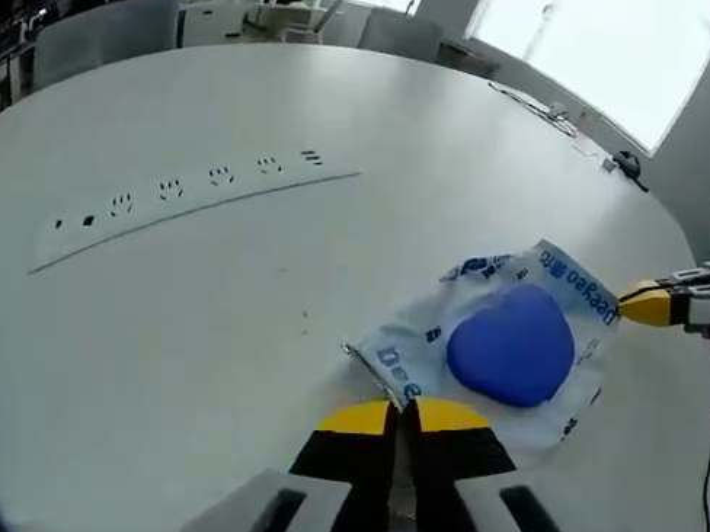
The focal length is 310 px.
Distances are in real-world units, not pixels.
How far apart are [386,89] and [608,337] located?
0.505 m

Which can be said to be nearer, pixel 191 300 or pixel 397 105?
pixel 191 300

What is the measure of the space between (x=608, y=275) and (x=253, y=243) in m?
0.372

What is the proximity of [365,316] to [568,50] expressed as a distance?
241.6 centimetres

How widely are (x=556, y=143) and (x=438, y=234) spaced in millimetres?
702

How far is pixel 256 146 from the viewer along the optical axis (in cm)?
25.9

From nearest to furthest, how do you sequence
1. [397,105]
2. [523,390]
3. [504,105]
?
[523,390] → [397,105] → [504,105]

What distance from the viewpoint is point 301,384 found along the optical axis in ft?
0.445

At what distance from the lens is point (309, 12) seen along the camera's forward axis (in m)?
2.225

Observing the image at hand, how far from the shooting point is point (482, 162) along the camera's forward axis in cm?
36.0

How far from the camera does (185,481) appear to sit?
9.1cm

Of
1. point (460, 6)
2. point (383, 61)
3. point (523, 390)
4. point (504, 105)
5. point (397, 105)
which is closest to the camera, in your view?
point (523, 390)

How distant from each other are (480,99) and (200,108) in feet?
2.263

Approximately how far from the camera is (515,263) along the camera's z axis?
216mm

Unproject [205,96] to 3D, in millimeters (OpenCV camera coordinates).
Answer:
(-200, -212, 316)

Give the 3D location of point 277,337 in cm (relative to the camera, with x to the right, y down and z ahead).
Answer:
(-4.0, 3.6, 14.8)

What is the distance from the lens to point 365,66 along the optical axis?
1.922 ft

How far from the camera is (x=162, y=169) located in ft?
0.688

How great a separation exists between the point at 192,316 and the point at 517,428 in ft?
0.591

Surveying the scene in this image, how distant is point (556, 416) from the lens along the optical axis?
0.133 m

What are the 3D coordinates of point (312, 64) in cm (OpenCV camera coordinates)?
(-9.8, -38.6, 49.9)

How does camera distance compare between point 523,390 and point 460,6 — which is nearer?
point 523,390

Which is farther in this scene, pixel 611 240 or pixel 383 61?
pixel 383 61
